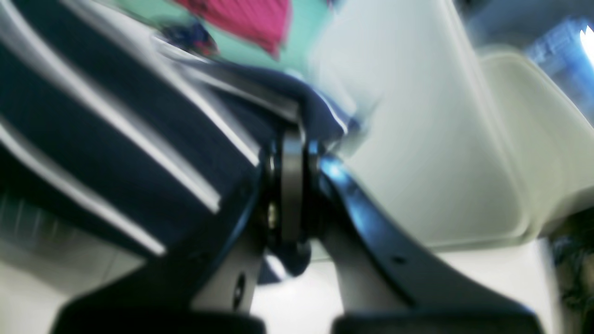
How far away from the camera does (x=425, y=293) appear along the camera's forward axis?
4.8 cm

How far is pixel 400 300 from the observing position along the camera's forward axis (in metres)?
0.048

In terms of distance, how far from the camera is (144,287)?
48 millimetres

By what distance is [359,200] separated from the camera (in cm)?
7.7

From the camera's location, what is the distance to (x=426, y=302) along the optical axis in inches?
1.80

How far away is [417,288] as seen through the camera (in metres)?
0.049

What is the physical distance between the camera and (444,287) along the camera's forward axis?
5.0 cm

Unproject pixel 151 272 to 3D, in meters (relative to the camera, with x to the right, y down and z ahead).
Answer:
(-0.030, 0.021, 0.051)

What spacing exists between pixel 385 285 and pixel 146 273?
0.160 feet

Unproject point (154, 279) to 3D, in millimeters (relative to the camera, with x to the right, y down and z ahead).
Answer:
(-28, 22, 50)

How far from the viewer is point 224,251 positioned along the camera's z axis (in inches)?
2.33

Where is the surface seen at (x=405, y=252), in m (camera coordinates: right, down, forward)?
(0.025, 0.020, 0.060)

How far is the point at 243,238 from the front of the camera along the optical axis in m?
0.069
